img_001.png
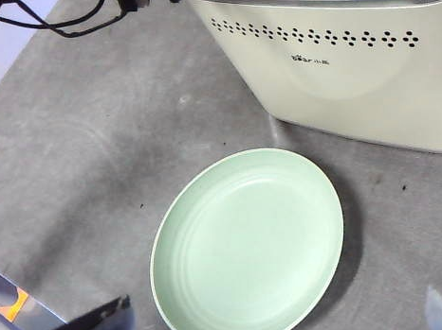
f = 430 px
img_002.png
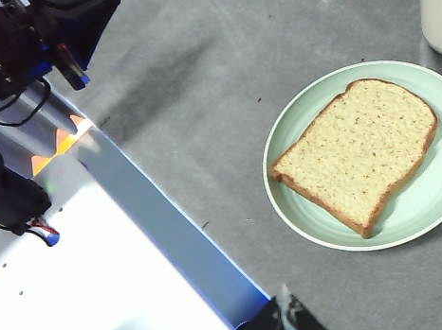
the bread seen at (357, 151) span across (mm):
113
